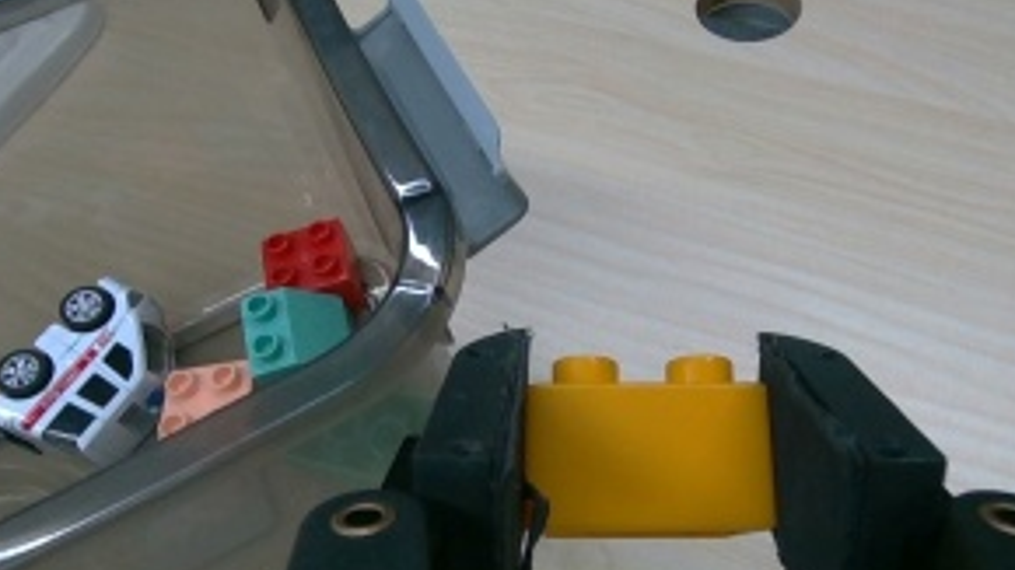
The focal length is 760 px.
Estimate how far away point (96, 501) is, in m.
0.133
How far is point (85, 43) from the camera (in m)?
0.223
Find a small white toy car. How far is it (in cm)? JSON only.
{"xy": [78, 386], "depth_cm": 25.0}
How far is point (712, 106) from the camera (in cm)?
33.6
